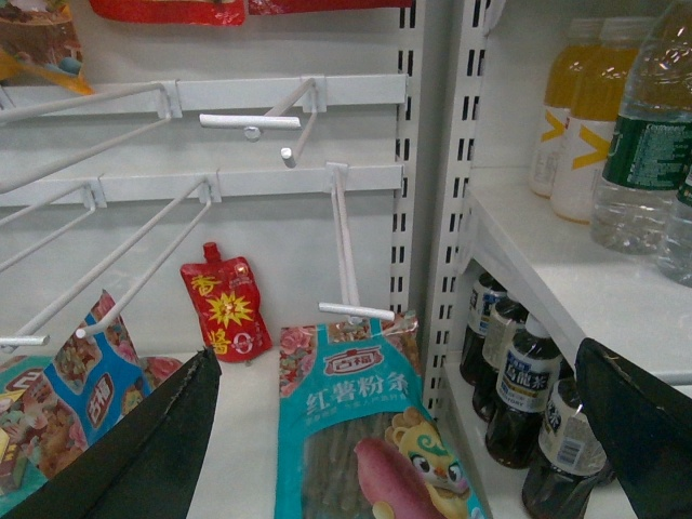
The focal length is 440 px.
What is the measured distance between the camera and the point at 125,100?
43.8cm

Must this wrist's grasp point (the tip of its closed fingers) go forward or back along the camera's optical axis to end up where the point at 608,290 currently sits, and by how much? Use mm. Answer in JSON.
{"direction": "forward", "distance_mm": 241}

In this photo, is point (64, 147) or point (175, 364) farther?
point (175, 364)

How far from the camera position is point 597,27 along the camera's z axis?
0.397 metres

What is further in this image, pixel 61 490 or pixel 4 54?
pixel 4 54

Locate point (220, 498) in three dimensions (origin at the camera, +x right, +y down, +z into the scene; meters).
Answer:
(-0.140, 0.235, 0.447)

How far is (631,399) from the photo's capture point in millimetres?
82

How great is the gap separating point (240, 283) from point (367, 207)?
197 mm

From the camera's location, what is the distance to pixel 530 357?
17.96 inches

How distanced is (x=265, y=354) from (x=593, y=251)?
447mm

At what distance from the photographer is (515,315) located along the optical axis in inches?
20.04

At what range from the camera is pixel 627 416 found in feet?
0.275

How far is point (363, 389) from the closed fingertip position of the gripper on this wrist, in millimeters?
431

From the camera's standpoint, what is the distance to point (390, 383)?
51.7cm

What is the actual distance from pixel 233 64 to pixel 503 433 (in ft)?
1.693

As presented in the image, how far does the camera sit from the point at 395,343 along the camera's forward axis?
0.595m

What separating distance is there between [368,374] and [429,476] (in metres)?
0.148

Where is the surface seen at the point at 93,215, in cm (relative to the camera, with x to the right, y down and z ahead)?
(-31.7, -6.8, 52.4)

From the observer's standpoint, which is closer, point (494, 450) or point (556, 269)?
point (556, 269)

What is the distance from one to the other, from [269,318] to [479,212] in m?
0.325

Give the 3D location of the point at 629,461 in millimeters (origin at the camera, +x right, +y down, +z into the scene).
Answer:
(53, 37, 84)

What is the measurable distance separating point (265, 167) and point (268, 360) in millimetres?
280

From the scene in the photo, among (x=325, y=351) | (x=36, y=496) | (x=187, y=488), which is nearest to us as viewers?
(x=36, y=496)

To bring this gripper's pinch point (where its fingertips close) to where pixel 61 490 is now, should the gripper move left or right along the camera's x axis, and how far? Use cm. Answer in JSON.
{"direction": "left", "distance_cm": 5.1}

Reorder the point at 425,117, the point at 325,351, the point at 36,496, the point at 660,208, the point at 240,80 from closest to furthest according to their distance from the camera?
the point at 36,496
the point at 660,208
the point at 240,80
the point at 425,117
the point at 325,351

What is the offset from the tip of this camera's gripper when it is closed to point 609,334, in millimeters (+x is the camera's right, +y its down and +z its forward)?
(165, 20, 196)

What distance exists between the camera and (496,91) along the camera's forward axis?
0.501m
